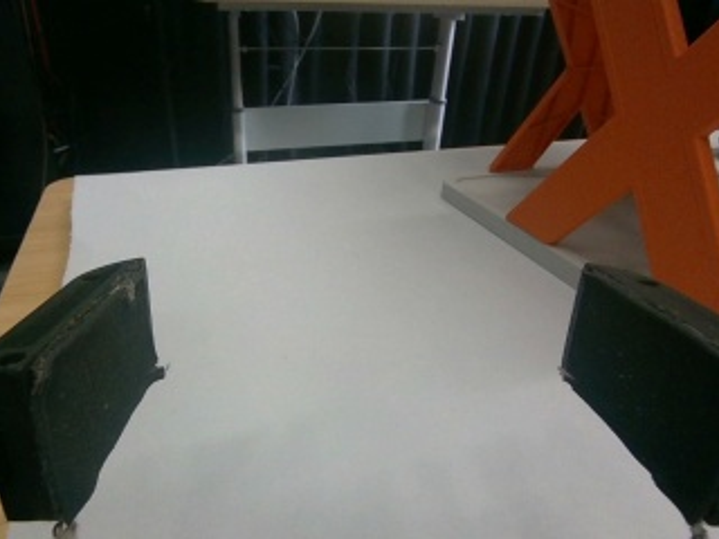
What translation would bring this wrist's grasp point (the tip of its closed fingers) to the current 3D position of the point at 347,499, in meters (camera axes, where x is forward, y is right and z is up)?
(0.033, -0.003, -0.062)

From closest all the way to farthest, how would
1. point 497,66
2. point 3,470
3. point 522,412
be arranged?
point 3,470 → point 522,412 → point 497,66

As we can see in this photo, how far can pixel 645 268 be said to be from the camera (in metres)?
0.266

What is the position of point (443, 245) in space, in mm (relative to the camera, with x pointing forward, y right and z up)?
(300, 50, 14)

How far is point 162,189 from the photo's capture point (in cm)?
35.7

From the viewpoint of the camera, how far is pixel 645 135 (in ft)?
0.707

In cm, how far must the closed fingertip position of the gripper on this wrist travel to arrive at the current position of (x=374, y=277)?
14.8

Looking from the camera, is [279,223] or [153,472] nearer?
[153,472]

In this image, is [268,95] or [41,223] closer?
[41,223]

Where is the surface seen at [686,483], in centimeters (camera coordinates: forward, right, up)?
(7.6, 4.8, -3.2)

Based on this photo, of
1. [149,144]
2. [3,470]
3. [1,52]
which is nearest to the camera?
[3,470]

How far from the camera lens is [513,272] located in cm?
27.5

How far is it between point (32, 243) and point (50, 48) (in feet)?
5.035

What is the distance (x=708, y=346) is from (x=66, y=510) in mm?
93

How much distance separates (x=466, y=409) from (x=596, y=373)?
93mm

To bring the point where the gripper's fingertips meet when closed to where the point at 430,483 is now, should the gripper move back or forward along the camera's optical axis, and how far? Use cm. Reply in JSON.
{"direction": "forward", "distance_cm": 4.0}

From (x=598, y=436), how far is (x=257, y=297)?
15.3 cm

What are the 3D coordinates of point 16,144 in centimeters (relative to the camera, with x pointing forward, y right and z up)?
(127.6, -96.0, 35.0)

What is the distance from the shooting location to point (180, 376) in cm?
18.6

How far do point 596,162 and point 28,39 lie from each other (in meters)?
1.468

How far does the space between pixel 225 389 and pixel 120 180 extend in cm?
25.9

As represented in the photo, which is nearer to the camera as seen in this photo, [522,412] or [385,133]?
[522,412]

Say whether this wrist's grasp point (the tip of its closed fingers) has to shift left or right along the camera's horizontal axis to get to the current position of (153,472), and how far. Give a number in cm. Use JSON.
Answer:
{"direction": "left", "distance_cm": 6.4}

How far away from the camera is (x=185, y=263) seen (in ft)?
0.860

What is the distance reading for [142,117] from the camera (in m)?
1.645

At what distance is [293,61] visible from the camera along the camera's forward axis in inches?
73.51

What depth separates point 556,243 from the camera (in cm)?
27.7
